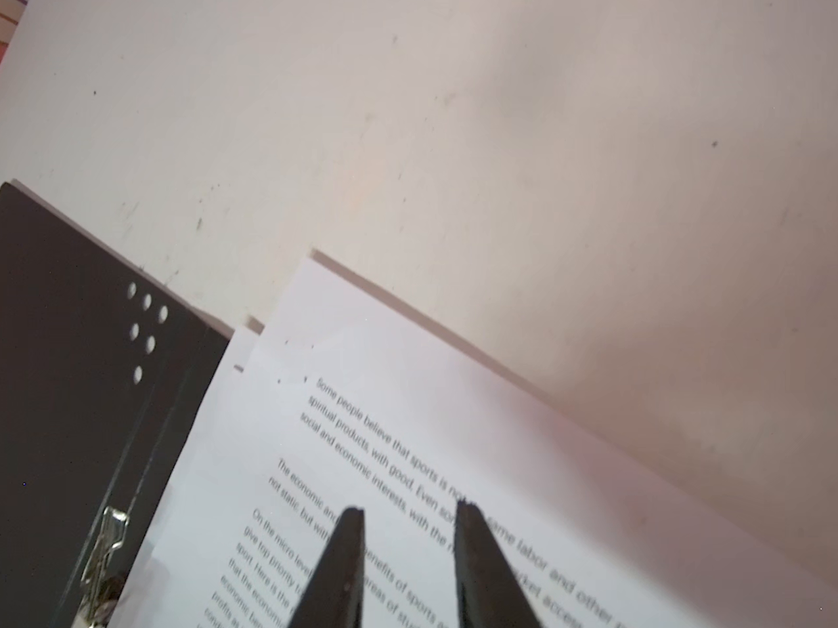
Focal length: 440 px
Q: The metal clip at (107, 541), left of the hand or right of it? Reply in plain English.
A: Hmm, left.
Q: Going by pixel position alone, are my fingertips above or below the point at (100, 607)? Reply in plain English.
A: The fingertips appear above the point at (100, 607) in the image.
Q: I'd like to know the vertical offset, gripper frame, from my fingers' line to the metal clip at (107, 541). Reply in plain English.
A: 101 millimetres down.
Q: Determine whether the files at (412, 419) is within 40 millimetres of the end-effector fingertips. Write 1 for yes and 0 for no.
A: 0
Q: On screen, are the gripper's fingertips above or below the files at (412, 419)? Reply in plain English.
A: In the image, the gripper's fingertips are below the files at (412, 419).
